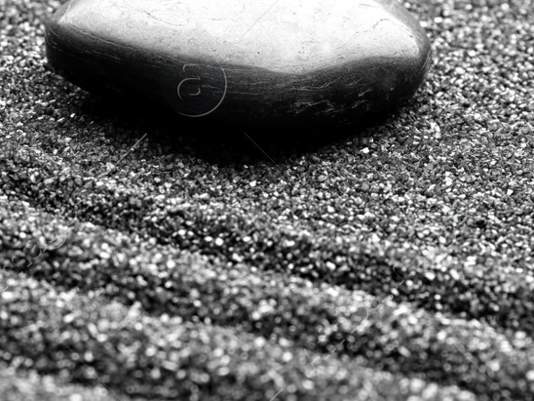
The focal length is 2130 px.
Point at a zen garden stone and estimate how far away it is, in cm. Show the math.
Pixel: (245, 42)
Edge pixels: (48, 26), (428, 55)
Span in the image = √((428 - 48)² + (55 - 26)²) = 381 px
Actual span ≈ 4.8 cm
Depth = focal length × actual span / span in the image = 2130 × 4.8 / 381 = 26.8 cm
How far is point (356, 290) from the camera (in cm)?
25.5
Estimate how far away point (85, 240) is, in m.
0.26
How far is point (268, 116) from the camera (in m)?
0.27
